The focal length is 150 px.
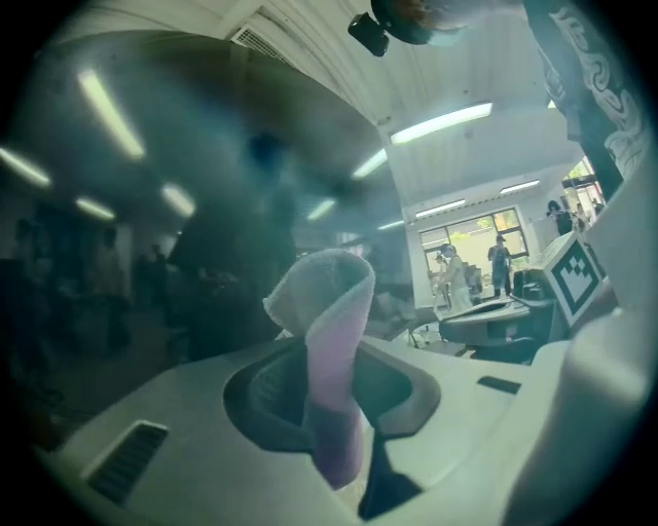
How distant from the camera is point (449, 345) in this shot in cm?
122.7

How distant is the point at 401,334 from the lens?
0.37 metres

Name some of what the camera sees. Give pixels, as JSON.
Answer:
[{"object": "cloth", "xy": [335, 360]}]
